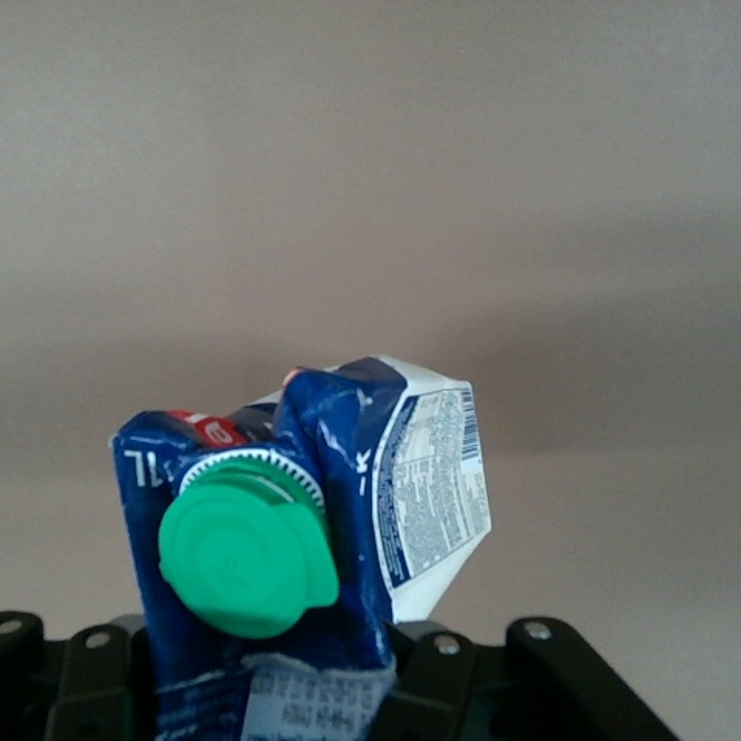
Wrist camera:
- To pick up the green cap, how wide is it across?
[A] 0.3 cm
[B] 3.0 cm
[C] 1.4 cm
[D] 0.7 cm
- [B]
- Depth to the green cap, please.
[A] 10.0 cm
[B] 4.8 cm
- [A]
